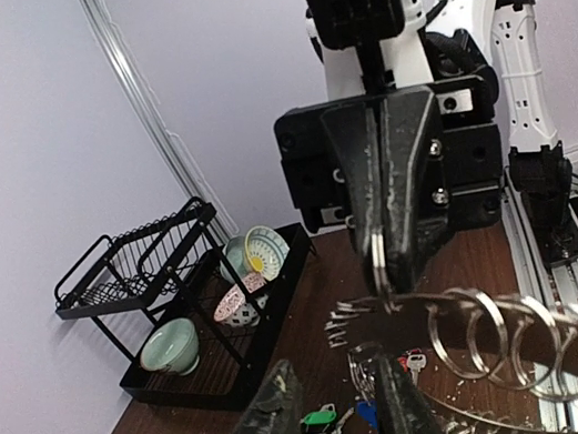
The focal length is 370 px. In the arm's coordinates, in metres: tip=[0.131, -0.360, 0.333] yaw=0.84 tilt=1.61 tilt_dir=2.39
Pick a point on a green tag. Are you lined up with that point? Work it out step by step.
Green tag: at (322, 416)
Spot straight below the gripper: below the image
Offset right in the image ≈ -0.164 m
Offset up in the image ≈ 0.199 m
Image right, in the arm's axes = (cos(yaw), sin(yaw)) = (cos(0.84), sin(0.84)) = (0.667, 0.745)
Image up, in the arm's axes = (-sin(yaw), cos(yaw)) = (-0.745, 0.667)
Move = offset right × image right + offset up × image up = -0.164 × (0.667, 0.745) + 0.199 × (-0.745, 0.667) = (-0.258, 0.011) m
Goal = tip + move = (0.131, -0.360) + (-0.258, 0.011) = (-0.127, -0.349) m
Length of the move = √((-0.258)² + 0.011²) = 0.258 m
Lined up (within 0.02 m)? 0.258 ≥ 0.02, so no
